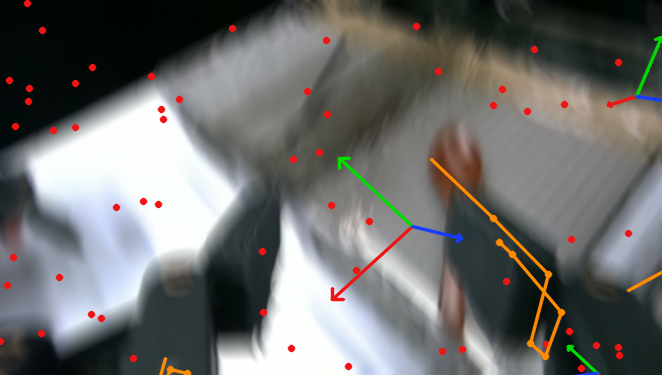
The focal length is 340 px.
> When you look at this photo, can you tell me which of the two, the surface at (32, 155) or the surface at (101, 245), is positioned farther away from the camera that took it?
The surface at (32, 155).
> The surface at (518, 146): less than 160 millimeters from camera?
No.
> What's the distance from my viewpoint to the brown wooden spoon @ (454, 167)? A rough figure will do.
Roughly 263 millimeters.
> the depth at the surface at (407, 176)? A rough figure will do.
Roughly 290 millimeters.
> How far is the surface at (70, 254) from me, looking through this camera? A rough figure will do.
Roughly 299 millimeters.
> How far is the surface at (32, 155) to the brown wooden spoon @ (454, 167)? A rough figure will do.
Roughly 466 millimeters.
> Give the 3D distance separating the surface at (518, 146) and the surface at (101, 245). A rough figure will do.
Roughly 375 millimeters.
